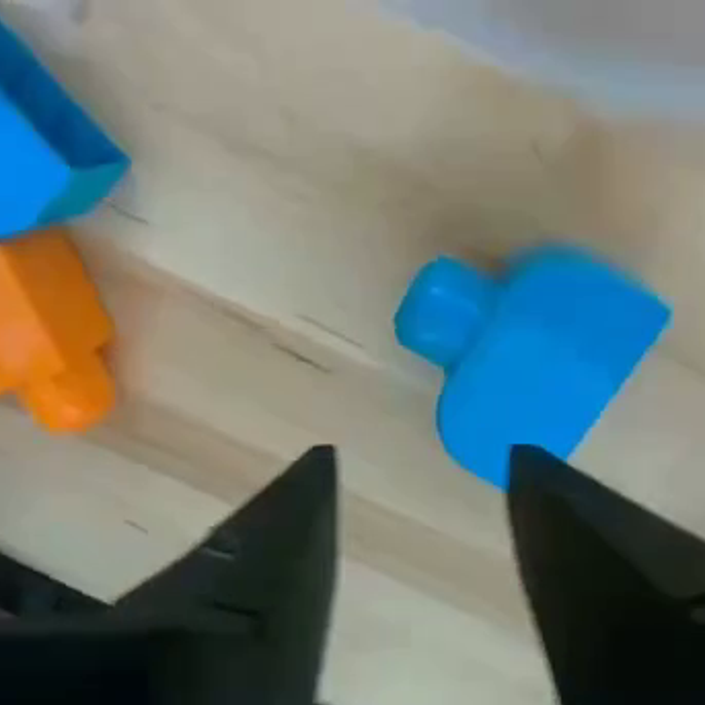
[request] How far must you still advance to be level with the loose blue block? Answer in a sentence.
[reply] It's 6.0 cm.
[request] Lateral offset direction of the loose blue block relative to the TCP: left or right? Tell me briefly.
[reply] Going by the photo, right.
